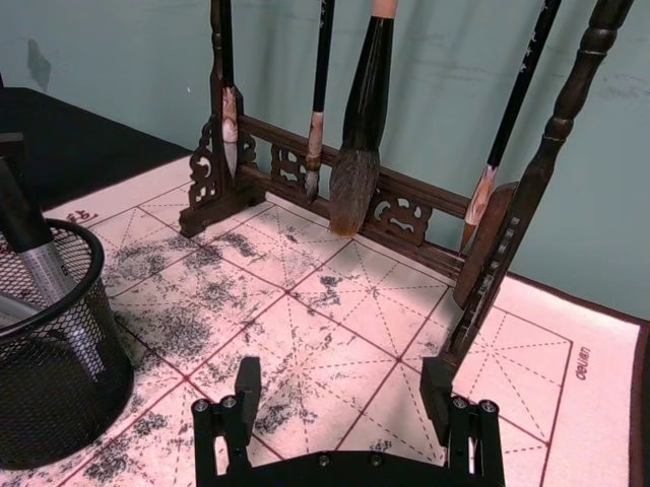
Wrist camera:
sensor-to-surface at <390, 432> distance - 0.232 m
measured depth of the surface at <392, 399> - 0.250 m
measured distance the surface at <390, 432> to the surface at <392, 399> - 0.022 m
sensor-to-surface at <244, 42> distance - 0.414 m
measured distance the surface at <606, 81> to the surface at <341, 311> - 0.253 m
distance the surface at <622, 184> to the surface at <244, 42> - 0.369 m
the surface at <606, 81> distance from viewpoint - 0.281 m
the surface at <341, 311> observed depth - 0.307 m
